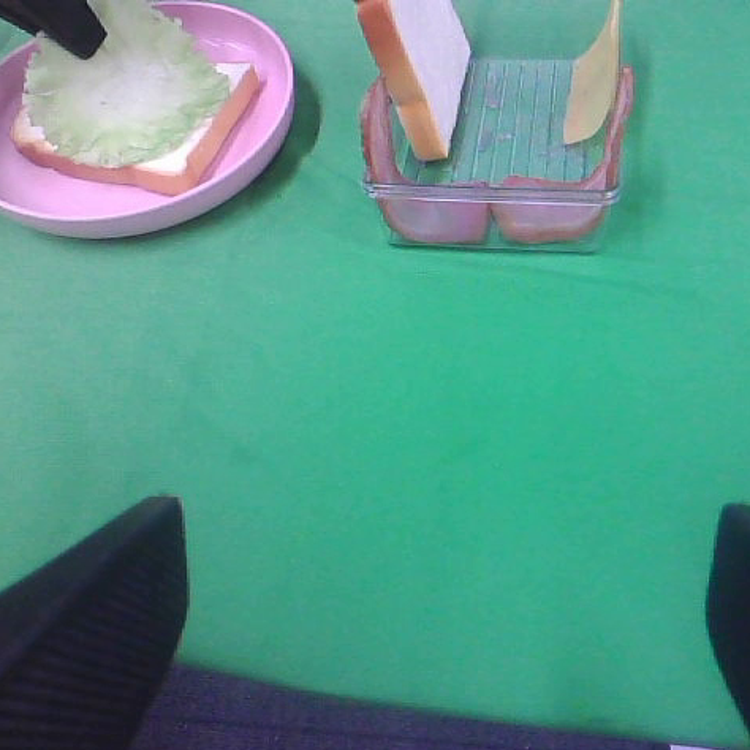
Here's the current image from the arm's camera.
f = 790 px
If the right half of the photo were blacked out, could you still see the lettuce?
yes
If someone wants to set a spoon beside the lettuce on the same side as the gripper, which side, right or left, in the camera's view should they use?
right
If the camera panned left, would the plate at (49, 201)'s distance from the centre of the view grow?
no
